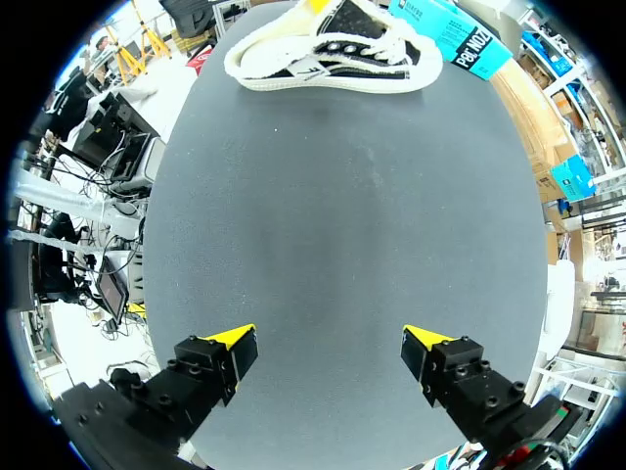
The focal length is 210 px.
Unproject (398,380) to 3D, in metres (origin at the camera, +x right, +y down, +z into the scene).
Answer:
(0.085, 0.153, 0.195)

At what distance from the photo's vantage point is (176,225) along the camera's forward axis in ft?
0.61

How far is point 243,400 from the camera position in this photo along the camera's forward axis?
0.574ft

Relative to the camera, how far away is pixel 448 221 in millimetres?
216

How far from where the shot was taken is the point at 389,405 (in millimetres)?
191

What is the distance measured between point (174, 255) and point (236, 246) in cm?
7.9

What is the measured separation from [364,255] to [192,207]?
19.3 centimetres

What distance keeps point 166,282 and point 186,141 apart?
0.580 feet

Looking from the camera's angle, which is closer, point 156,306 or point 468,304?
point 156,306

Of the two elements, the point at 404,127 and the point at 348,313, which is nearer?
the point at 348,313

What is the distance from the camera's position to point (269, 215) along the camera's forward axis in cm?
19.6

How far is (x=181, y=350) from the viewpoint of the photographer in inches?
2.54

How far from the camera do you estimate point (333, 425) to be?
18.2 centimetres

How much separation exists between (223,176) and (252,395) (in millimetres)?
244

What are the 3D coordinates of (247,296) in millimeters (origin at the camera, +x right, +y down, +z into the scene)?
(-76, 46, 187)

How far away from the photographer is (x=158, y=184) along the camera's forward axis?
18.5cm

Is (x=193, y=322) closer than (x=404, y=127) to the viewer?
Yes
